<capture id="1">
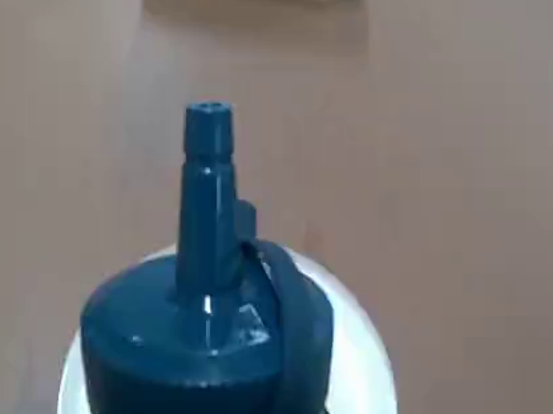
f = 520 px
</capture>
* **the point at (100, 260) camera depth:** 317 millimeters
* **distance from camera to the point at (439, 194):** 404 millimeters
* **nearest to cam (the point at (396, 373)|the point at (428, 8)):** the point at (396, 373)
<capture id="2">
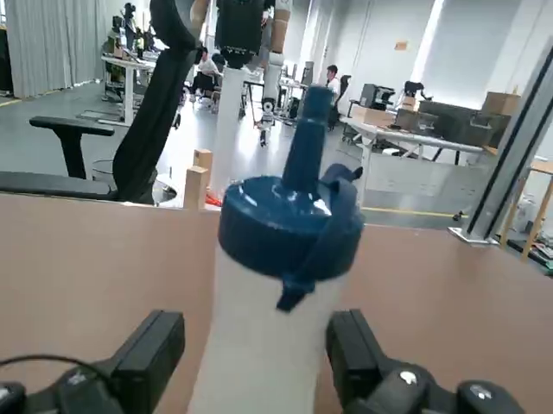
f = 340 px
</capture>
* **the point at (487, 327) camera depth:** 343 millimeters
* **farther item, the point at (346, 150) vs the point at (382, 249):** the point at (346, 150)
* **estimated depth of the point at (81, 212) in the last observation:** 408 millimeters
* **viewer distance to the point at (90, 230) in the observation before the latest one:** 325 millimeters
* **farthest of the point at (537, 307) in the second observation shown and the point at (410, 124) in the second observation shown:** the point at (410, 124) in the second observation shown
